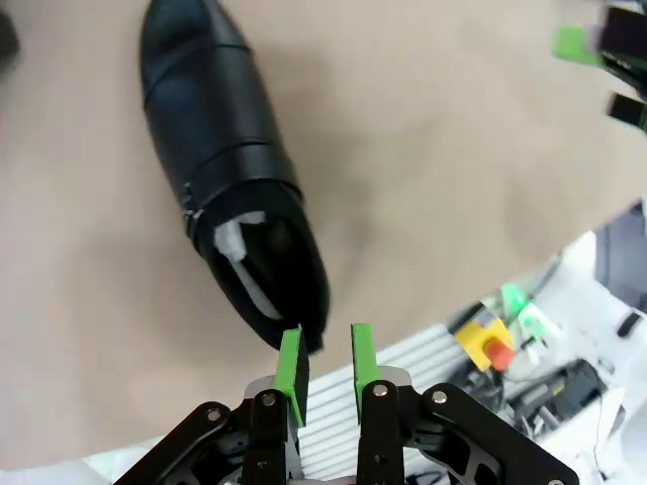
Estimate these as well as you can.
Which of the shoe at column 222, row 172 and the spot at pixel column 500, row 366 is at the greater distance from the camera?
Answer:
The spot at pixel column 500, row 366.
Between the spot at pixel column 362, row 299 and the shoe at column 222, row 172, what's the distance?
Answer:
They're about 20.1 cm apart.
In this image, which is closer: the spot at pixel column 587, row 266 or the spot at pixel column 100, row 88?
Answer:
I'd say the spot at pixel column 100, row 88.
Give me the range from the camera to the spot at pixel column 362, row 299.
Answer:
Depth: 34.5 cm.
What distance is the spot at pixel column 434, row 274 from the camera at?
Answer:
The camera is 35.4 cm from the spot at pixel column 434, row 274.
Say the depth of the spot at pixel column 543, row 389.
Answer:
Maybe 67.4 cm.
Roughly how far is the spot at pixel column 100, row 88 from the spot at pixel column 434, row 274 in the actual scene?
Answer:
Straight line: 34.3 cm.
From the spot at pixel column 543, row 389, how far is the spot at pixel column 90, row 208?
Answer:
They're about 87.0 cm apart.
